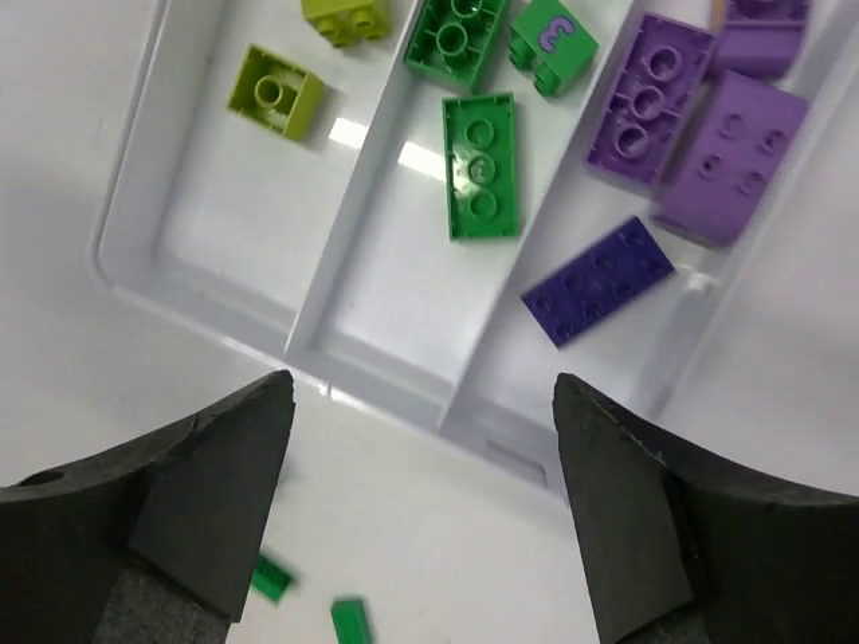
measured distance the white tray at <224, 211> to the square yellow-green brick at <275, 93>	6.7 cm
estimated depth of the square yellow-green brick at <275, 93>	24.8 cm
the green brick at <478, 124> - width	3.2 cm
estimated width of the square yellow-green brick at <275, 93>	3.6 cm
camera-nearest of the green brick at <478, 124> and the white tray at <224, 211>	The green brick
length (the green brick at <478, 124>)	6.2 cm
